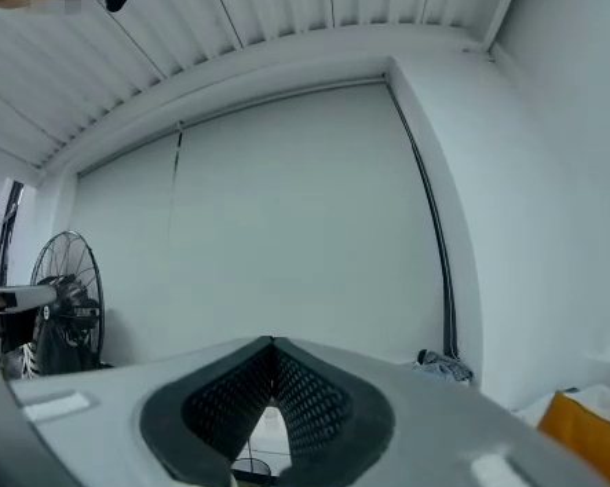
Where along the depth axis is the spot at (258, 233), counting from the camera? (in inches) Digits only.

47.1

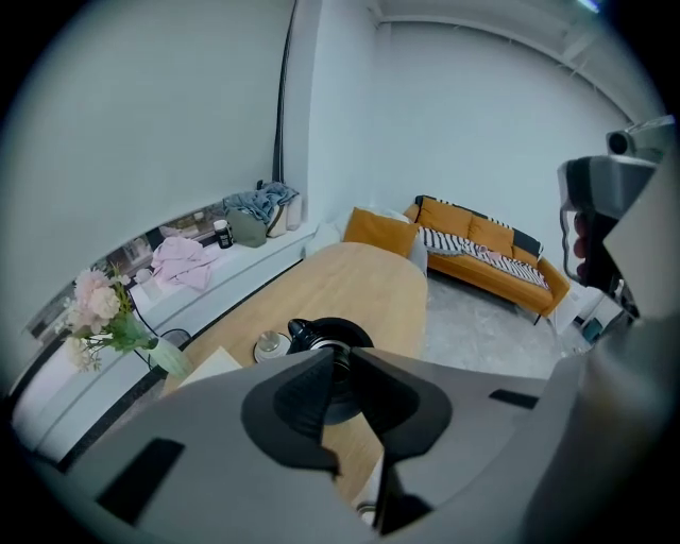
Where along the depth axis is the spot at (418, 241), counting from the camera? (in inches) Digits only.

39.2

